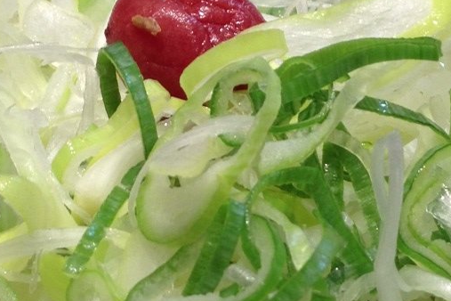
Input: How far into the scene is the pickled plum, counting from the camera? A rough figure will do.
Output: 29 centimeters
